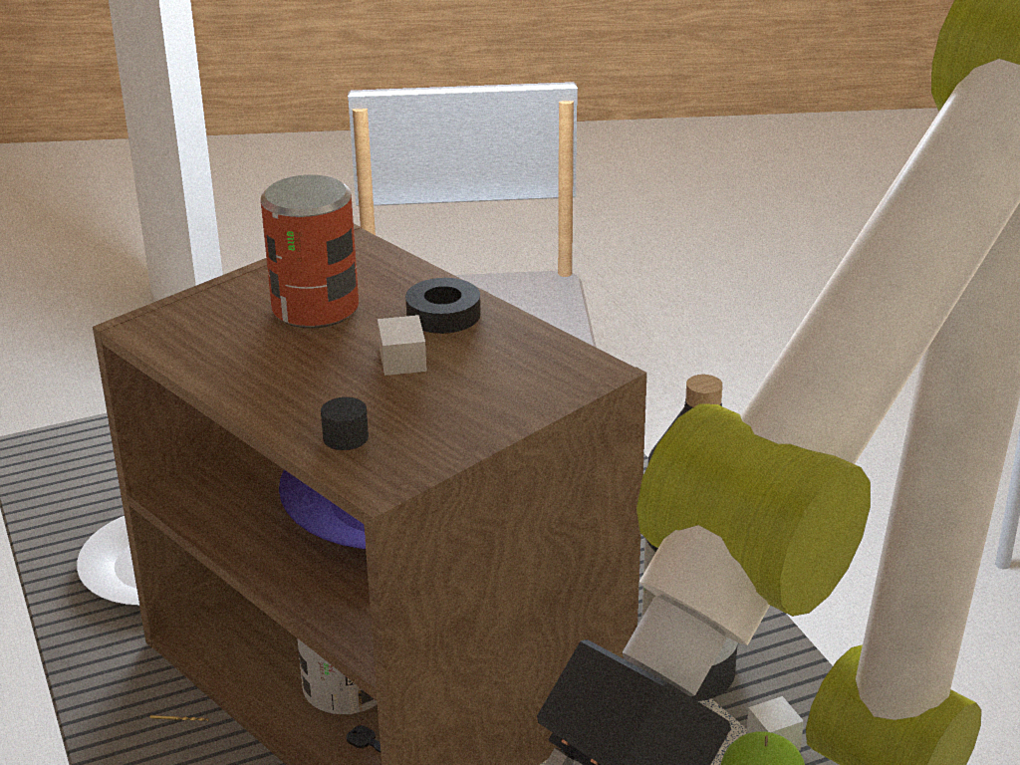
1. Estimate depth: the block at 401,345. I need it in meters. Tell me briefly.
The depth is 1.3m.
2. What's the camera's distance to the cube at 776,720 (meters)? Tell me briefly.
The camera is 1.4m from the cube at 776,720.
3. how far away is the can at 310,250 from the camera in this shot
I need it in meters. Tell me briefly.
1.3m.
